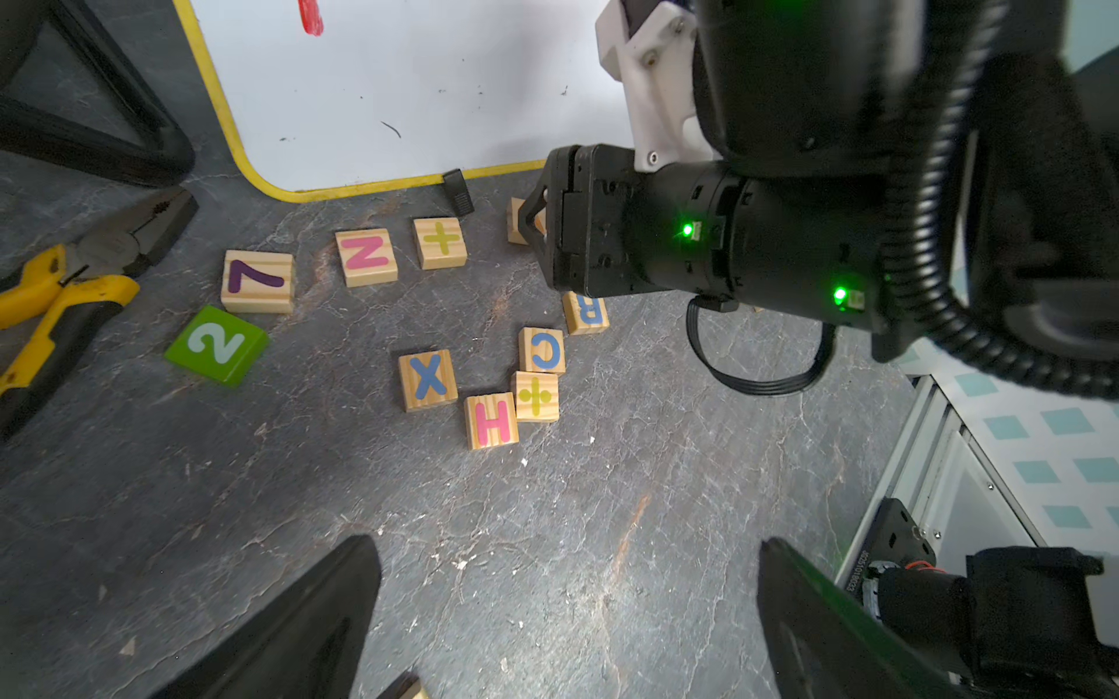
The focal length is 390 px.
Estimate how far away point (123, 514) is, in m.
0.172
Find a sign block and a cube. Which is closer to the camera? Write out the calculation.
Sign block: pixel (425, 370), depth ≈ 23.2 cm
Cube: pixel (440, 243), depth ≈ 26.3 cm
Depths: 23.2 < 26.3
Closer to the camera: sign block
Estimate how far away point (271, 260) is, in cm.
21.6
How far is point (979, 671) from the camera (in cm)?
26.4
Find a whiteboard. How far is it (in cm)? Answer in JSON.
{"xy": [425, 88], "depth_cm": 23.4}
